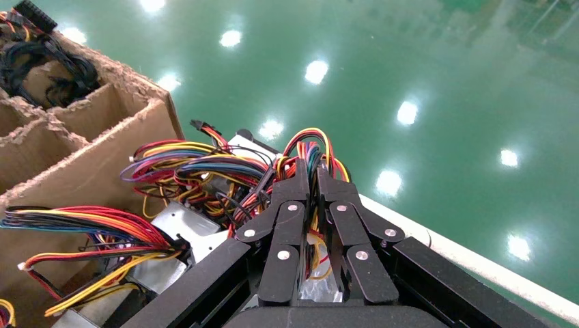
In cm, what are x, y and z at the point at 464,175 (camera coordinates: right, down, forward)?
(32.3, 1.5, 55.4)

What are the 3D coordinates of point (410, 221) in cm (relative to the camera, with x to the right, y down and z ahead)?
(18.7, 8.5, 46.5)

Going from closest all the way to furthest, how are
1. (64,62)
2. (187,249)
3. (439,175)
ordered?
(187,249) → (64,62) → (439,175)

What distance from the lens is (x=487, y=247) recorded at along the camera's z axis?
46.9 cm

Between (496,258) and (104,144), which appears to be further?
(496,258)

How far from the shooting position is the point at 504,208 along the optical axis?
521 mm

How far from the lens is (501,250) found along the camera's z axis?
18.53 inches

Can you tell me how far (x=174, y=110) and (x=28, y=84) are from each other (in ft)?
0.624

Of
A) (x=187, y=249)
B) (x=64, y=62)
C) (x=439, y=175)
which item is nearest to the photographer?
(x=187, y=249)

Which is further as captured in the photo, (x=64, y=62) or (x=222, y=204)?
(x=64, y=62)

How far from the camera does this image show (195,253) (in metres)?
0.290

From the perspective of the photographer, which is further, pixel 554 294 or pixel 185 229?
pixel 554 294

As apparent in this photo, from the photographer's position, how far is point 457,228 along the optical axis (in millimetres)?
480

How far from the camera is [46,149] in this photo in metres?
0.360

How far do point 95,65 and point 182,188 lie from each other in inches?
9.22

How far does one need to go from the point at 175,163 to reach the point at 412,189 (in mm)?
388

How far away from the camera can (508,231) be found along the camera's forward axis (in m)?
0.493

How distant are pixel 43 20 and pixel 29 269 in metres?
0.343

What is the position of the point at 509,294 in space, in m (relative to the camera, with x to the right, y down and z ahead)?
(0.323, 0.189, 0.437)

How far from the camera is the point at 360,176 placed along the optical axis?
51.3cm

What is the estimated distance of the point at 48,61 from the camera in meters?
0.408

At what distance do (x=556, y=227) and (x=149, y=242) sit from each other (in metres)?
0.639

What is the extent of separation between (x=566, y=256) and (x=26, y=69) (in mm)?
845
